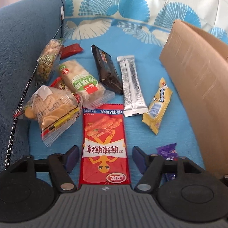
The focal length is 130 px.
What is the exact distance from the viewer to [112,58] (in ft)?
0.956

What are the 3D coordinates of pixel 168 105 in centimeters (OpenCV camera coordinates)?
(10.6, -1.6, 23.7)

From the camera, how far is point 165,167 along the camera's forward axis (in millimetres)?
88

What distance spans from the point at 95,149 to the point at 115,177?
4.4cm

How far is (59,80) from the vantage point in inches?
8.71

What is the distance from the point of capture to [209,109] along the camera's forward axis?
0.170 m

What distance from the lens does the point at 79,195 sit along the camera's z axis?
0.169 ft

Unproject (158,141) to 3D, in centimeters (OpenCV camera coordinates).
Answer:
(7.0, 4.2, 19.2)

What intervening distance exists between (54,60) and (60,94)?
96 mm

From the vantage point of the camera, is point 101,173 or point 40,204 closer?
point 40,204

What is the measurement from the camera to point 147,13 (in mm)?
385

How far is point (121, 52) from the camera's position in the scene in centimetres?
30.9

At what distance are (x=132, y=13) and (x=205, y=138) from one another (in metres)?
0.476

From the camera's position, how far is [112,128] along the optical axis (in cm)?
18.2

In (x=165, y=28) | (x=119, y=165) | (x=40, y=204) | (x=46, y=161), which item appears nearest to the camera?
(x=40, y=204)

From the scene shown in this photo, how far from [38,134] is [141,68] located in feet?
0.821

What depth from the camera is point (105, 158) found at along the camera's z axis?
15.2cm

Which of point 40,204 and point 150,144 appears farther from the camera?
point 150,144

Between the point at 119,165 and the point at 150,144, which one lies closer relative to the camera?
the point at 119,165

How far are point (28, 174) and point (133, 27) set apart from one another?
531 mm

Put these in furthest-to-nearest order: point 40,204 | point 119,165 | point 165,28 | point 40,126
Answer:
1. point 165,28
2. point 119,165
3. point 40,126
4. point 40,204

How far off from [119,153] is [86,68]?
7.42 inches

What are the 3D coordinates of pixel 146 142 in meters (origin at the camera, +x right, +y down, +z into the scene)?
(0.050, 0.042, 0.188)
